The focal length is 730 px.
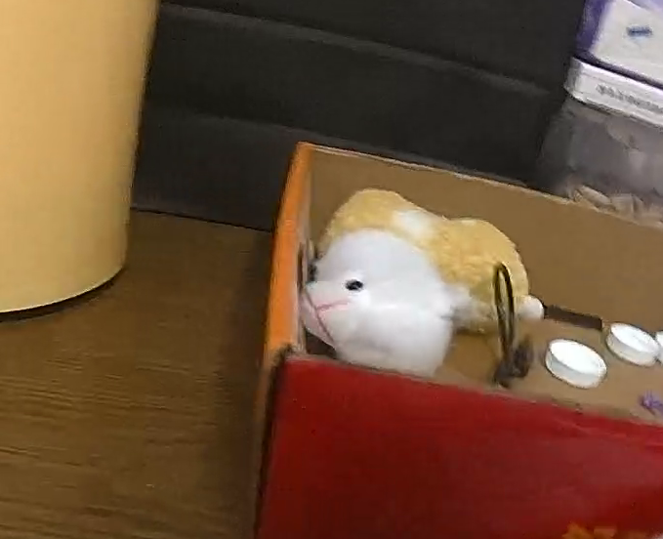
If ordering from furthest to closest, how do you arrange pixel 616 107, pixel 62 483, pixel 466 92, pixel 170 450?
1. pixel 466 92
2. pixel 616 107
3. pixel 170 450
4. pixel 62 483

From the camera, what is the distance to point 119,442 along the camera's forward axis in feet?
0.774

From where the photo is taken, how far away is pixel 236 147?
43.3cm

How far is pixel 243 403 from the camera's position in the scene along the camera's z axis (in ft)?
0.888

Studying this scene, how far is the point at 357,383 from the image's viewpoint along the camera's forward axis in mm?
167

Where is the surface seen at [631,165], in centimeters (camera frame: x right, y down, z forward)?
(18.1, -7.0, 42.2)

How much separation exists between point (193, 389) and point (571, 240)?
8.80 inches

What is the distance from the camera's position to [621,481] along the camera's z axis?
0.178 meters

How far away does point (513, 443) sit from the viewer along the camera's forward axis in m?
0.174

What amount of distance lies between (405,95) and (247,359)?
0.660 feet

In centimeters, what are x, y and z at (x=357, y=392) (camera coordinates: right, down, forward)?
(0.6, 2.8, 16.8)

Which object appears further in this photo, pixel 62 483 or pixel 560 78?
pixel 560 78

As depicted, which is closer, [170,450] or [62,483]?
[62,483]

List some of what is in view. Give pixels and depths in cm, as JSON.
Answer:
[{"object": "yellow jug", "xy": [8, 37], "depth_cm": 25.2}, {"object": "plush toy", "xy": [406, 281], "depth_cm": 29.0}, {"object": "red cardboard box", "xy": [523, 489], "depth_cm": 18.0}]

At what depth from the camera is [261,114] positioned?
426mm

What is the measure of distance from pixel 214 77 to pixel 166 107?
0.033 m

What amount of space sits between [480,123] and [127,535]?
1.049 feet

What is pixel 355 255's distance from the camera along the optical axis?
300 mm
